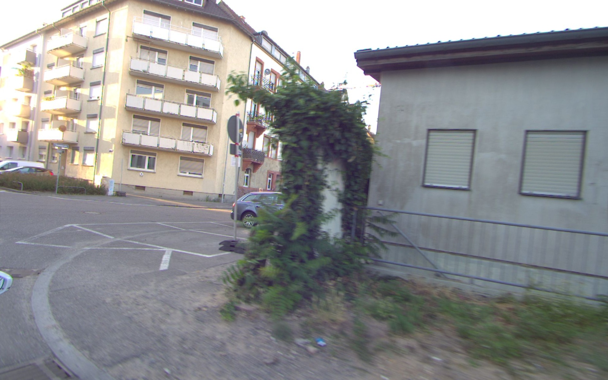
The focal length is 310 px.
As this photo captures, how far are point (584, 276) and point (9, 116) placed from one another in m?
53.0

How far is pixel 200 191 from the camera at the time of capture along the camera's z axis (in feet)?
90.4

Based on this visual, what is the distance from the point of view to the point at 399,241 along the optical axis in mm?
5849

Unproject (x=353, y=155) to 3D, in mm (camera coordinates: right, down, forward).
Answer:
(685, -585, 4405)

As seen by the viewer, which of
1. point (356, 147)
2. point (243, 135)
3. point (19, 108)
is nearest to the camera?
point (356, 147)

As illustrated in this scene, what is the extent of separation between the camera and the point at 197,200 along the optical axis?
90.4ft

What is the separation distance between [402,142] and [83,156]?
103ft

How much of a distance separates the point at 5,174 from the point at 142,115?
9.93 meters

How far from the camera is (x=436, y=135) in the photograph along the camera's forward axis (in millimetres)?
5731

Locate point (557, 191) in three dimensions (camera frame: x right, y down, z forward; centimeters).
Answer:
(400, -10, 496)

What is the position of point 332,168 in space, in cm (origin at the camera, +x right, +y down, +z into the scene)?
(38, -40, 440)

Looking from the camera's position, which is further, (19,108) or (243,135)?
(19,108)

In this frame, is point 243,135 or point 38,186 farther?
point 38,186

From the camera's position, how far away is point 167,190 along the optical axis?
2683cm

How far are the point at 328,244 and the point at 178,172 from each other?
2551 centimetres

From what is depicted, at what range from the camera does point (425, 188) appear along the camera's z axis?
5.74 m

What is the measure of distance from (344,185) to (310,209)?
123 cm

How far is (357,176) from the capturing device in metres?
4.97

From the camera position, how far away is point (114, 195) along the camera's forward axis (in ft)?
78.6

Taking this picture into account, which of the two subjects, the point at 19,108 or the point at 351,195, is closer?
the point at 351,195

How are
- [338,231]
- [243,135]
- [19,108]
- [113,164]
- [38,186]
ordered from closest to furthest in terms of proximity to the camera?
[338,231]
[243,135]
[38,186]
[113,164]
[19,108]

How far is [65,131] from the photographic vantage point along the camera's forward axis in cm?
2794

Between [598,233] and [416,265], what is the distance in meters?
2.30
